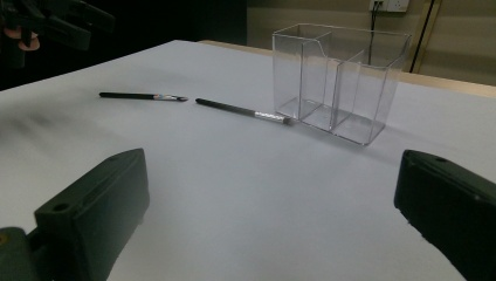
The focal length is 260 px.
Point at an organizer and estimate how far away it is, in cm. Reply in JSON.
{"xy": [338, 63], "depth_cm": 24.4}
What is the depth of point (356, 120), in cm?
25.9
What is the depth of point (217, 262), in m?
0.18
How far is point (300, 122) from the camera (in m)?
0.32
